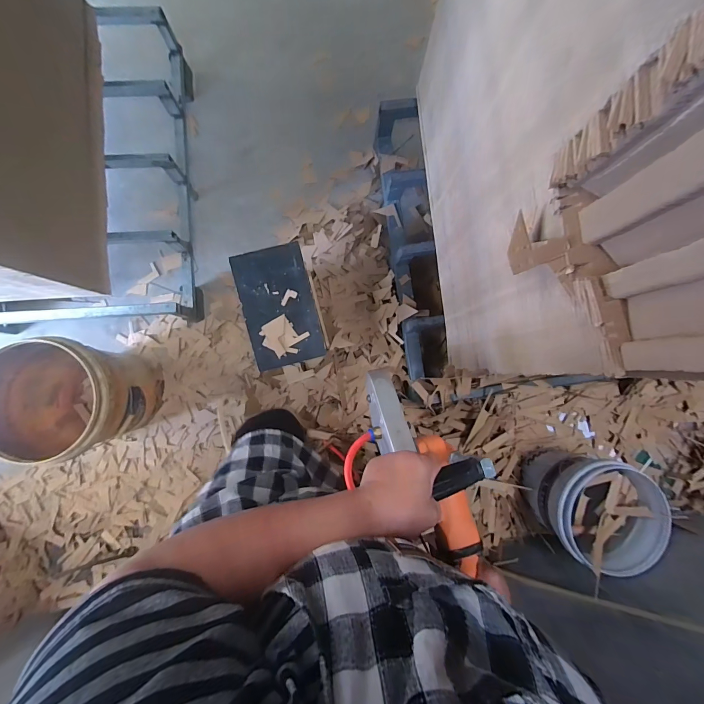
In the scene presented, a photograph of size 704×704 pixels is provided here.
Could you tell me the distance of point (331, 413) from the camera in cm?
116.9

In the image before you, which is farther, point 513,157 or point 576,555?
point 576,555

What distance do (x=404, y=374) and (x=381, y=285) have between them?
33.0 cm

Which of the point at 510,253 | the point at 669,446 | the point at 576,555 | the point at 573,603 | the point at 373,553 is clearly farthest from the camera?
the point at 669,446

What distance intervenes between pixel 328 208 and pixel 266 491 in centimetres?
107.2

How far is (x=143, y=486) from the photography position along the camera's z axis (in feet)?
3.945

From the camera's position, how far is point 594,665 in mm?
731

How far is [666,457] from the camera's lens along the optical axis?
1311 mm

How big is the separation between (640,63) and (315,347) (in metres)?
0.830

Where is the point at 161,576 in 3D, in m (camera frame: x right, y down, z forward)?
(-0.126, 0.148, 0.224)

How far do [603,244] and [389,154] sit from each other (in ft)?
3.182

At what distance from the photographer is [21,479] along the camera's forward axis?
3.897 feet

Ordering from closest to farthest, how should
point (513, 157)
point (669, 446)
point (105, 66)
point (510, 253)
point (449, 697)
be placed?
point (449, 697)
point (510, 253)
point (513, 157)
point (105, 66)
point (669, 446)

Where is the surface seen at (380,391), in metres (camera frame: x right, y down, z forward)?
(0.041, 0.056, 0.488)

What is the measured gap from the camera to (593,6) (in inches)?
14.28

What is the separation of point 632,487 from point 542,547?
0.345 m

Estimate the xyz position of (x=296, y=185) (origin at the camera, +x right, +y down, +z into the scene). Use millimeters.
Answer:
(-210, -634, 1293)

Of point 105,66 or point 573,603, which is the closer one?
point 573,603

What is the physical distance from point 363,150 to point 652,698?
166.0 cm

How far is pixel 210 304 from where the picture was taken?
125.6cm

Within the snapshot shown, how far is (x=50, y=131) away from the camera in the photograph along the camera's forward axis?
2.813 ft

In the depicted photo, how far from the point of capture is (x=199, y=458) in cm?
120.9

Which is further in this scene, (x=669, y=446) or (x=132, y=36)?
(x=669, y=446)
